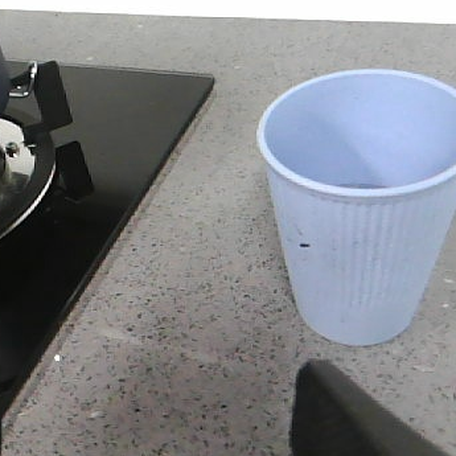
the cup width:
77 mm
the cup len:
118 mm
the cup camera range:
295 mm
